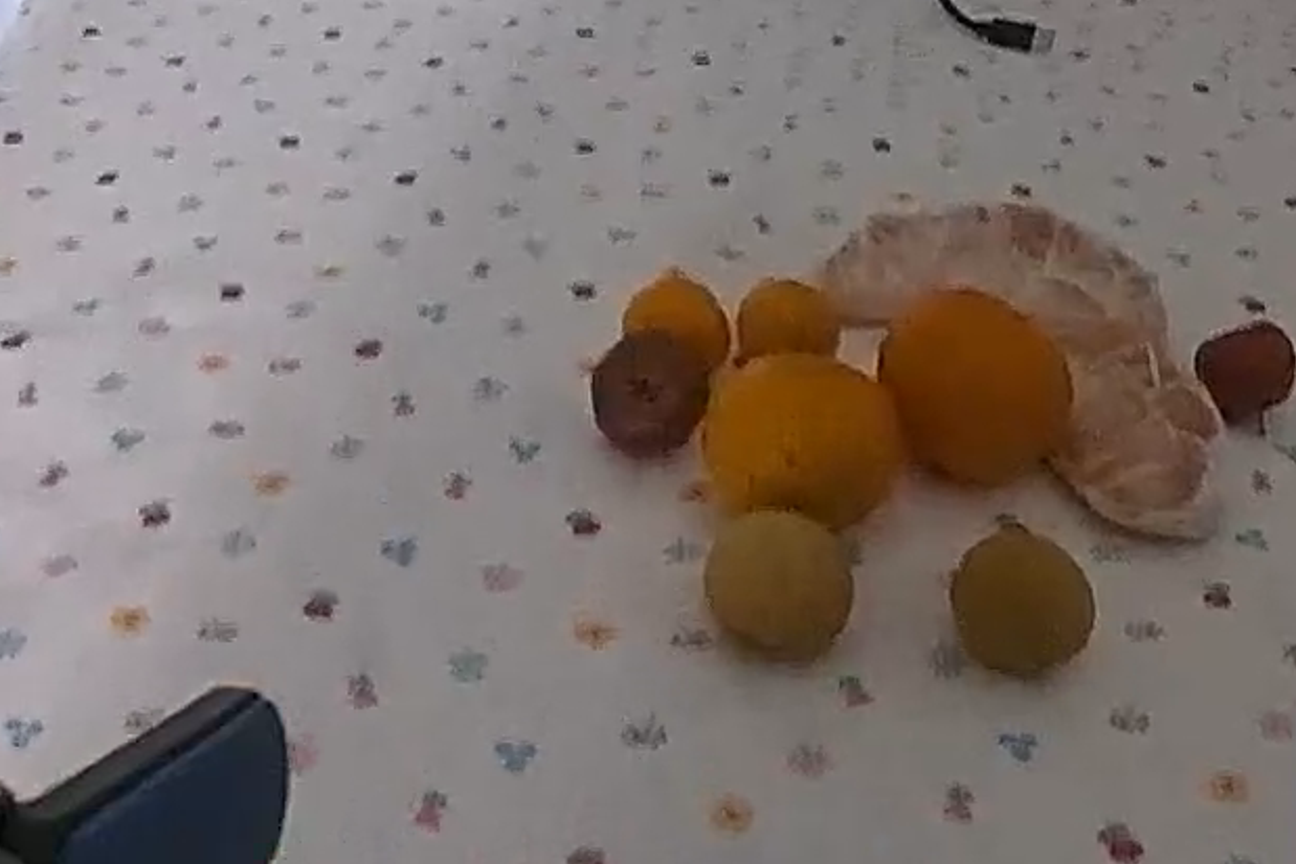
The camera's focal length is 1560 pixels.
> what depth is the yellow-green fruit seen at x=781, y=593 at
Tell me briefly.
It's 284 millimeters away.
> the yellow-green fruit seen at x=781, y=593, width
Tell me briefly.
Just about 27 millimeters.
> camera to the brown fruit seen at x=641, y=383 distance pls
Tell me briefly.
It's 333 millimeters away.
